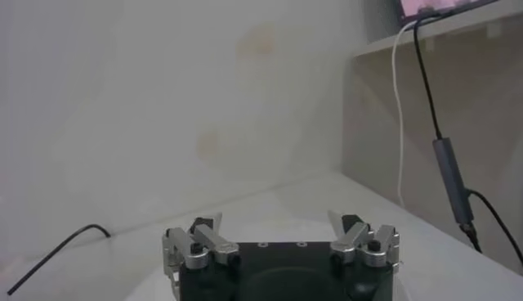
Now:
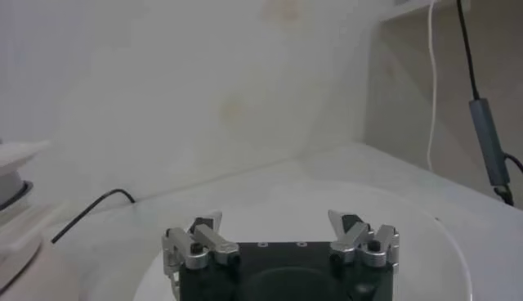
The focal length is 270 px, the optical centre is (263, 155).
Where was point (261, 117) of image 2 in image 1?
[239, 149]
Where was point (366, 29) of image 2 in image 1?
[340, 63]
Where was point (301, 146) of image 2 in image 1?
[280, 176]
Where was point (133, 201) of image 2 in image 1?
[108, 236]
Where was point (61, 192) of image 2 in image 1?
[31, 229]
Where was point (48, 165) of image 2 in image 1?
[18, 201]
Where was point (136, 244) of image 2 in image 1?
[104, 288]
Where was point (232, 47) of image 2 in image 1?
[209, 82]
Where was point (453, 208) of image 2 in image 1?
[418, 249]
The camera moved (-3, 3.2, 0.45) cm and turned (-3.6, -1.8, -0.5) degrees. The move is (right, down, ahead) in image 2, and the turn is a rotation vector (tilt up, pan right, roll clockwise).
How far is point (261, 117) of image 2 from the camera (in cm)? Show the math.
In image 1: (239, 149)
Lens distortion: small
With the camera's turn undone = (239, 149) rotated by (3.6, 1.8, 0.5) degrees = (248, 132)
Disparity in y = 132 - 117 = 15 px
Pixels from centre = 132 - 155 = -23 px
Depth = (focal length * move down - pixels from centre * move ahead) / disparity = (270 * 3.2 - (-23) * 0.45) / 15 = (864 - (-10.35)) / 15 = 874.35 / 15 = 58.3 cm
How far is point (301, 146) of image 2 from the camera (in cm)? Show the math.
In image 1: (280, 176)
Lens distortion: small
With the camera's turn undone = (280, 176) rotated by (3.6, 1.8, 0.5) degrees = (288, 159)
Disparity in x = 288 - 301 = -13 px
Pixels from centre = 288 - 263 = 25 px
Depth = (focal length * move right - pixels from centre * move ahead) / disparity = (270 * (-3) - 25 * 0.45) / (-13) = (-810 - 11.25) / (-13) = -821.25 / (-13) = 63.2 cm
